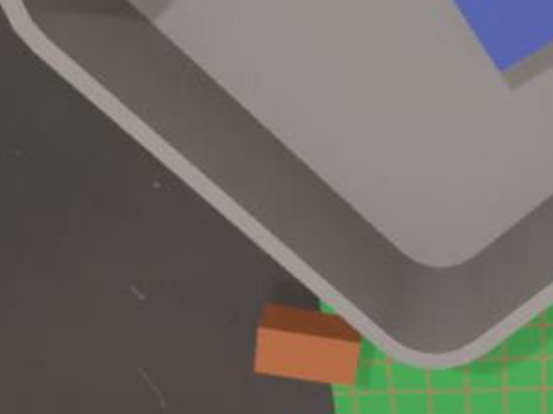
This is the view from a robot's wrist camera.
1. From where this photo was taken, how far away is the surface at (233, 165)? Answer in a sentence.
From the viewpoint of this photo, the surface at (233, 165) is 31.6 cm away.
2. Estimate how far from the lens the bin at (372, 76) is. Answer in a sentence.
The camera sees the bin at (372, 76) at a depth of 33.4 cm.
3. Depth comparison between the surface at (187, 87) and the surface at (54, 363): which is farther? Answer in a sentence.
Out of the surface at (187, 87) and the surface at (54, 363), the one further from the camera is the surface at (54, 363).
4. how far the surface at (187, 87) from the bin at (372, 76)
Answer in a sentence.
The Euclidean distance from the surface at (187, 87) to the bin at (372, 76) measures 5.9 cm.
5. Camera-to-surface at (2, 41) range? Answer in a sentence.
The estimated depth of the surface at (2, 41) from the camera is 35.7 cm.
